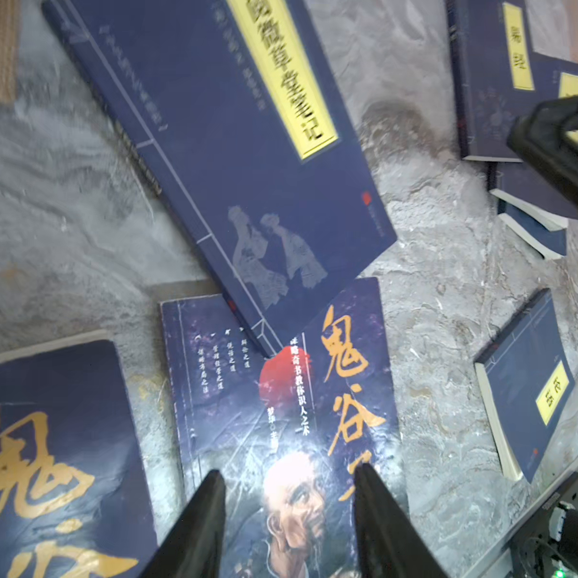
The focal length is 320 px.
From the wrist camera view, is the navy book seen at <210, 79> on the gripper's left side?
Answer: yes
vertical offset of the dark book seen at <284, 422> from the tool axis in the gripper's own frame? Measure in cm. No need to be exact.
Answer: down 5 cm
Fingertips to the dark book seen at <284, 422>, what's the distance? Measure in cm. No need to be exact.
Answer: 9 cm
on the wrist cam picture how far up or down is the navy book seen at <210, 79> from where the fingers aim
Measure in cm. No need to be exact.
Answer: up 11 cm
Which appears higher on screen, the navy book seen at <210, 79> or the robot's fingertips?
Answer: the navy book seen at <210, 79>
